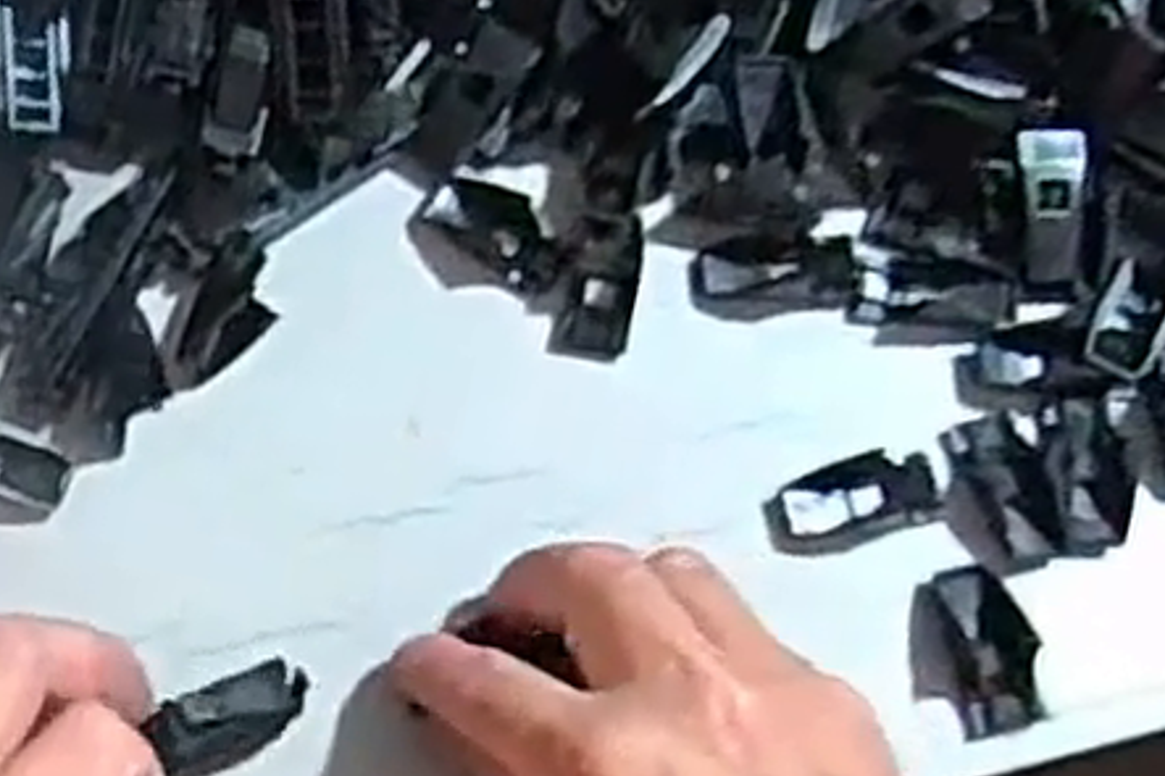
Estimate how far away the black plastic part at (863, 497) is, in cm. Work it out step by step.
Opposite edges: (767, 532), (934, 473)
Physical size ≈ 4.6 cm
Size in the image = √((934 − 767)² + (532 − 473)²) = 177 px
Focal length ≈ 1760 px
Distance from the camera = focal length × physical size ÷ size in the image = 1760 × 4.6 ÷ 177 = 45.7 cm
